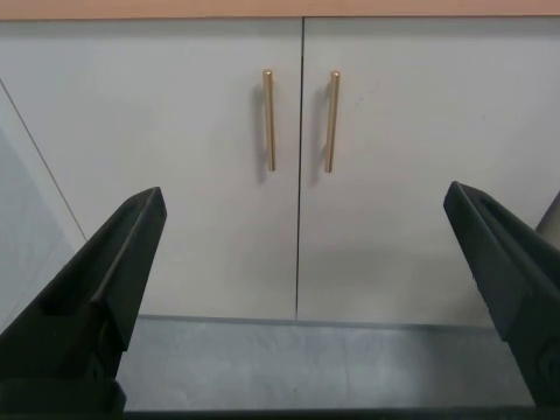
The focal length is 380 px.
### From the camera's point of view, is the surface at (x=329, y=337) or the surface at (x=399, y=78) farther away? Return JSON.
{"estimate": "surface at (x=329, y=337)"}

### From the camera's point of view, is the surface at (x=352, y=81) or the surface at (x=72, y=207) farther away? Return JSON.
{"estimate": "surface at (x=72, y=207)"}

### From the camera's point of view, is the surface at (x=503, y=20) or the surface at (x=161, y=142) farther away? Return JSON.
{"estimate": "surface at (x=161, y=142)"}

### Estimate the distance between the camera and the surface at (x=106, y=159). In inches, please. Return JSON.
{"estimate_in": 21.9}

### Find the distance between the surface at (x=329, y=337) and the surface at (x=106, y=159). In inches, please. Return JSON.
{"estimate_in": 25.7}

### Determine the distance from the surface at (x=161, y=142) to the surface at (x=352, y=81). In inches, please. Return JSON.
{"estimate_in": 10.6}

